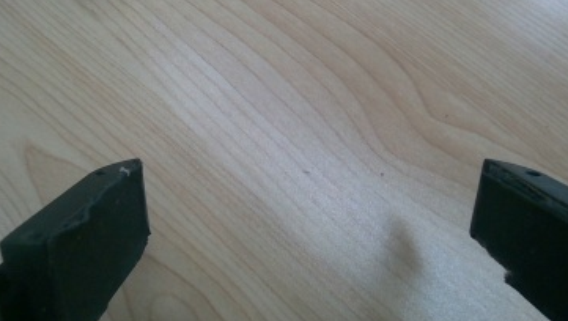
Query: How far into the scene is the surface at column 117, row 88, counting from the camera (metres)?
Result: About 0.141 metres.
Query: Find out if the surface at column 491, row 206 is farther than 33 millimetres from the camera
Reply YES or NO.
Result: YES.
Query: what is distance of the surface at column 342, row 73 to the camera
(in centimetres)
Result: About 14.6 centimetres.
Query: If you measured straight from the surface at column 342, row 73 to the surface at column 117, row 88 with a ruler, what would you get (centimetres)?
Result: About 9.5 centimetres.
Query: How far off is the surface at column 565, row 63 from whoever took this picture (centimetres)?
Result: About 15.1 centimetres.
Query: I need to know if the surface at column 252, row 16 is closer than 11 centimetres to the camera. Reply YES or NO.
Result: NO.
